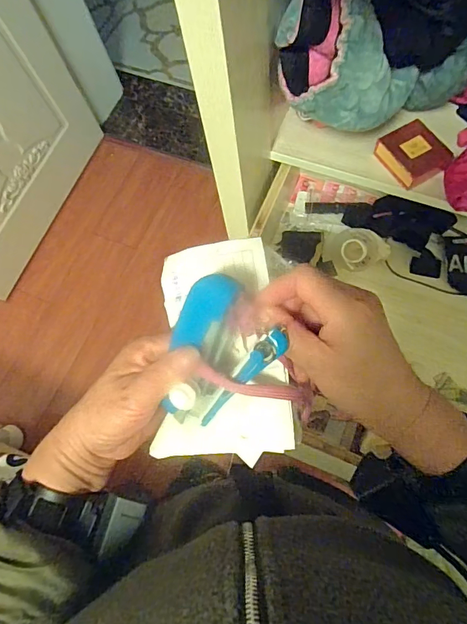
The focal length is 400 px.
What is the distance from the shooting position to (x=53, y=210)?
153.8 centimetres

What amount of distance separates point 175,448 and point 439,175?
516 mm

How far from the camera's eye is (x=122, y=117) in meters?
1.696

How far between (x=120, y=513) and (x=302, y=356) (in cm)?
17.1

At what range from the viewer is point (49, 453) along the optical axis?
293mm

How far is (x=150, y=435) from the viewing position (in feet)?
1.053

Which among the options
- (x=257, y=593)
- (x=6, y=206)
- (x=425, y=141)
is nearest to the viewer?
(x=257, y=593)

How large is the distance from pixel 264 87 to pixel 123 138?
137.6cm

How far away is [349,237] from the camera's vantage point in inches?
24.71

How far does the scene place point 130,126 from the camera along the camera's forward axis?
5.524 feet

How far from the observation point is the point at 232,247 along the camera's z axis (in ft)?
0.965

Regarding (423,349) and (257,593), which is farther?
(423,349)

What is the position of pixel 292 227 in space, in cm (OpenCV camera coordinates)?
(10.2, -14.5, 67.9)

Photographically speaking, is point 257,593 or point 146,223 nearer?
point 257,593

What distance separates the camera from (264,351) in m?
0.251

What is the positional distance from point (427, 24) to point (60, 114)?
136.7 cm

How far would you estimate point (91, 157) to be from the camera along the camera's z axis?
1.648m

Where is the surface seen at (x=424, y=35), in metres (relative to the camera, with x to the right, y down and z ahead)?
(0.215, -0.311, 0.427)

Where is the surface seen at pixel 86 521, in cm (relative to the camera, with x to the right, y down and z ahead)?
(-10.3, 14.7, 30.0)

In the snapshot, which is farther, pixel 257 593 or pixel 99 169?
pixel 99 169

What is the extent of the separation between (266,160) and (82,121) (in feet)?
4.141

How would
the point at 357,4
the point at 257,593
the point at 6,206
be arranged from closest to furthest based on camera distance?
the point at 257,593 < the point at 357,4 < the point at 6,206

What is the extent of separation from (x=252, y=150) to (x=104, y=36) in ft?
6.137
